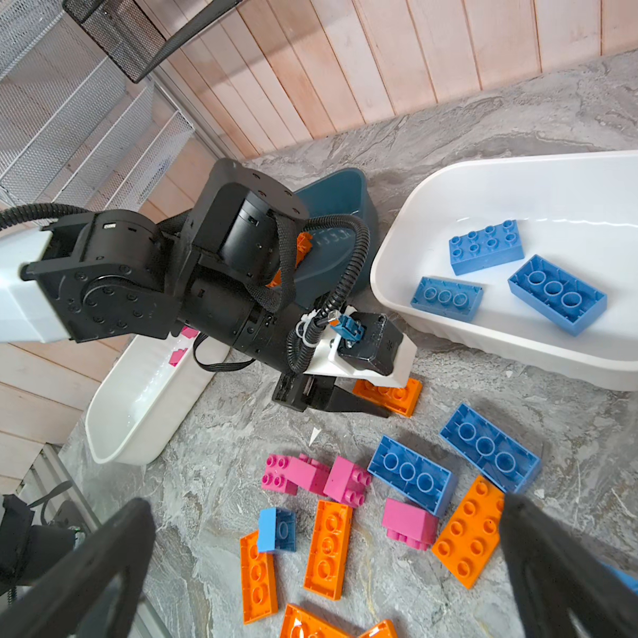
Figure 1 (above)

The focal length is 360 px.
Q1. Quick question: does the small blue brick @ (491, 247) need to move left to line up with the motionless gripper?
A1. yep

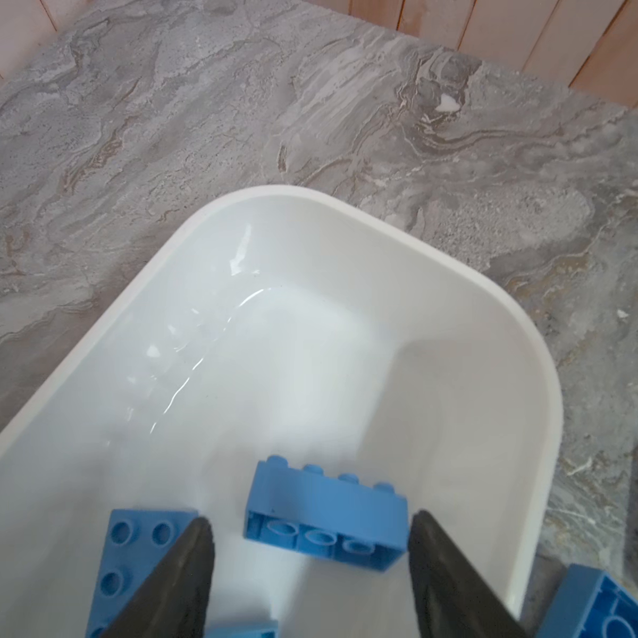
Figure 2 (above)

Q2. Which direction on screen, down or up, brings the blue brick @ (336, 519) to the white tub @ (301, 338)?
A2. up

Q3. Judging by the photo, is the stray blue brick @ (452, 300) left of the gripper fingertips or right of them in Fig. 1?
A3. right

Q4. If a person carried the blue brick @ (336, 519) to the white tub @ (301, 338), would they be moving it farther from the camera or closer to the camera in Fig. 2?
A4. farther

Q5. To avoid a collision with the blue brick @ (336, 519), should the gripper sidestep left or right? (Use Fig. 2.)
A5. left

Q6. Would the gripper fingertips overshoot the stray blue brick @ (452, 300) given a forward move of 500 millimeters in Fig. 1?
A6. yep

